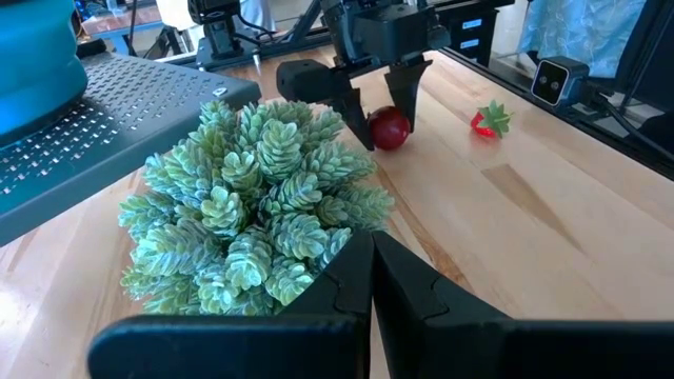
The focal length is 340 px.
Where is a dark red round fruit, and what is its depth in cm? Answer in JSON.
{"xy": [387, 121], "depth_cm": 38.0}
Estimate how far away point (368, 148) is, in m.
0.395
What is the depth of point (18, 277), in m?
0.326
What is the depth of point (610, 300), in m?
0.232
